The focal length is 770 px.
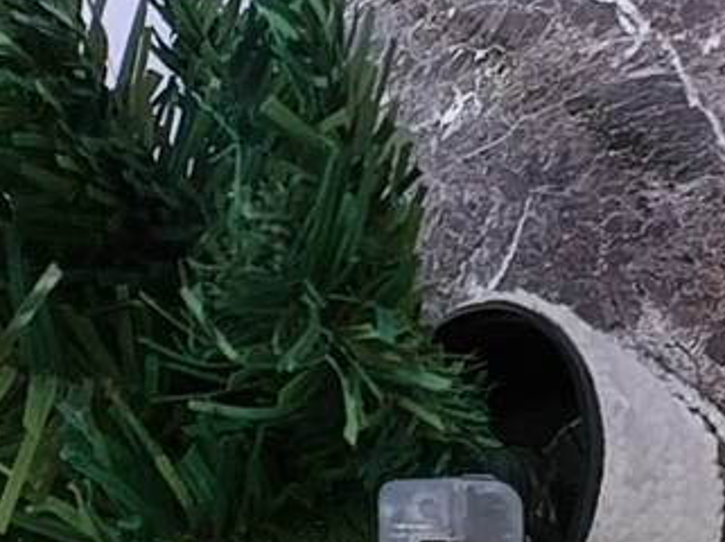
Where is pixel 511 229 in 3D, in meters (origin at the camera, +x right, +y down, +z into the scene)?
(0.063, -0.018, 0.322)

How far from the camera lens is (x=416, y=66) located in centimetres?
45.2

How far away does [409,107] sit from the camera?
0.442 metres

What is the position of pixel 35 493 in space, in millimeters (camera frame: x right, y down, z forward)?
(-48, 33, 104)

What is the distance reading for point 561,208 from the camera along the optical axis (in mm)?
299

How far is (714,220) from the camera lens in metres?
0.233

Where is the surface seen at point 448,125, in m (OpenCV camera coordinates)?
(0.044, -0.076, 0.396)

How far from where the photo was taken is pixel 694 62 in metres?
0.262

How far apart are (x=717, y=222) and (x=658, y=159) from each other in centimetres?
4.1

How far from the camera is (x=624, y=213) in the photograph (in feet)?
0.880

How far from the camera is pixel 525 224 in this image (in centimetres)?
31.4

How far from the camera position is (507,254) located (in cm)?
31.8

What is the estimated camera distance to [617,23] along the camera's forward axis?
0.307 metres
